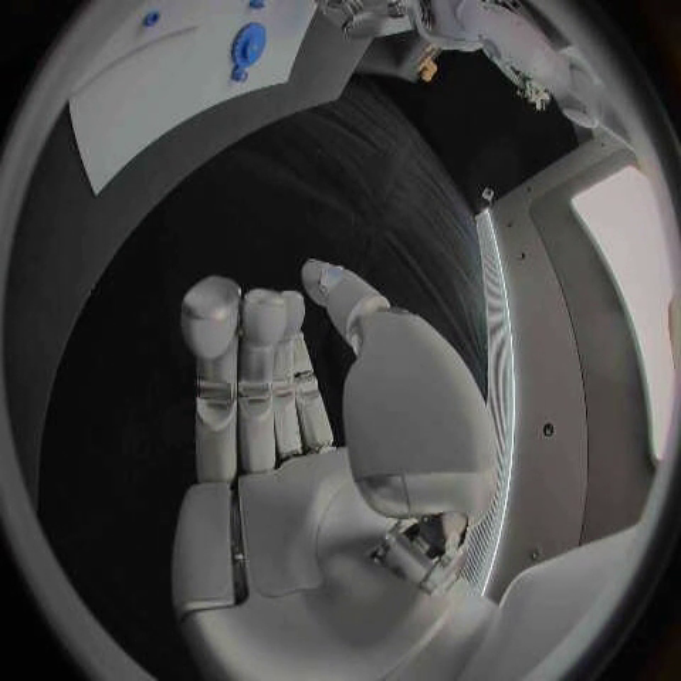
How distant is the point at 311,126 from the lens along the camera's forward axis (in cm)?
78.4

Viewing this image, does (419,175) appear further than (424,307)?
Yes

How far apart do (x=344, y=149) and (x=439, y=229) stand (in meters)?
0.83

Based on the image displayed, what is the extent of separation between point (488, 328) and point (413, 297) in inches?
36.25

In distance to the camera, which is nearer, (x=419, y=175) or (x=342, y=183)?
(x=342, y=183)

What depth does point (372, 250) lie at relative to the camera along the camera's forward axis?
0.81m

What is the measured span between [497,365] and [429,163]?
5.591 feet

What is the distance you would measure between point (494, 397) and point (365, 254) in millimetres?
1205

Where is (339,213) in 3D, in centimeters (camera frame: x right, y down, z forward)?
(2.0, -44.3, 76.1)

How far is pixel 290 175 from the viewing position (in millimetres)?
664

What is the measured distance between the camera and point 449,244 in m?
1.25

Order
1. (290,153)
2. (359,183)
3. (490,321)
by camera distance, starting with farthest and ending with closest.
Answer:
1. (490,321)
2. (359,183)
3. (290,153)

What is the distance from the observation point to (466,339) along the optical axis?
3.534 feet

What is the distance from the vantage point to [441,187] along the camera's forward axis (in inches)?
59.72

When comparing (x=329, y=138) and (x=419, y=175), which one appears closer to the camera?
(x=329, y=138)

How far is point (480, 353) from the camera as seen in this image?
3.774ft

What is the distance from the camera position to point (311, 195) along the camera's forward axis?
70.1 centimetres

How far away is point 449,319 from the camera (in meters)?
1.02

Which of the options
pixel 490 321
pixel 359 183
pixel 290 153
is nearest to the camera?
pixel 290 153

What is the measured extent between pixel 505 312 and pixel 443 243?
2.618 feet

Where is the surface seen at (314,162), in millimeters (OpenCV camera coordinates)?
(-99, -670, 744)

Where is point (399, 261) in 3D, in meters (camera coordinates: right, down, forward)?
(0.322, -0.316, 0.895)

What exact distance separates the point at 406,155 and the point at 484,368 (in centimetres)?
152.6
